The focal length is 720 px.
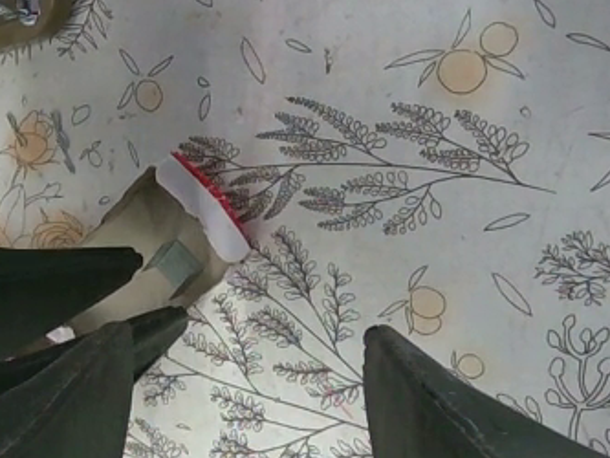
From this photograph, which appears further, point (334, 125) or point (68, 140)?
point (68, 140)

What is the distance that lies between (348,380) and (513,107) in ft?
0.28

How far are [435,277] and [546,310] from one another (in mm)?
29

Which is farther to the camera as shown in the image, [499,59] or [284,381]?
[284,381]

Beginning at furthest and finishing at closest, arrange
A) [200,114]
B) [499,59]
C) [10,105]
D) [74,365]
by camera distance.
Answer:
[10,105], [200,114], [499,59], [74,365]

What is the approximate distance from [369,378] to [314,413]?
7.6cm

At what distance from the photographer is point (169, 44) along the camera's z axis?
0.668ft

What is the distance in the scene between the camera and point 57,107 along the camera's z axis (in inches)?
8.72

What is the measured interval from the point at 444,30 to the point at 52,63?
0.391 feet

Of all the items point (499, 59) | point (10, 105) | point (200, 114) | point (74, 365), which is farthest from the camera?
point (10, 105)

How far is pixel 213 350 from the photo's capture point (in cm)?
22.1

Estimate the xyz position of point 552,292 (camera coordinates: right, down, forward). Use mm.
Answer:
(61, 16, 182)

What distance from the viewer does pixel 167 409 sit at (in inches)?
9.13

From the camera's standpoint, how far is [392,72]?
184mm

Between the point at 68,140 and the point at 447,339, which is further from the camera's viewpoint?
the point at 68,140

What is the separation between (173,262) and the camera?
216mm

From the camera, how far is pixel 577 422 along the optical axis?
7.34 inches

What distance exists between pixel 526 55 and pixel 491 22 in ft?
0.04

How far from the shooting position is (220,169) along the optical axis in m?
0.21

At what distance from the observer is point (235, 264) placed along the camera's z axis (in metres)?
0.21

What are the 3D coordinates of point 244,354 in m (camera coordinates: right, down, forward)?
(-0.019, 0.038, 0.217)

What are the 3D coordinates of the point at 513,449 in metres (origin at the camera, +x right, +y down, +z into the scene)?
(0.023, 0.025, 0.082)

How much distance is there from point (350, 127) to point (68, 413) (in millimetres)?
117
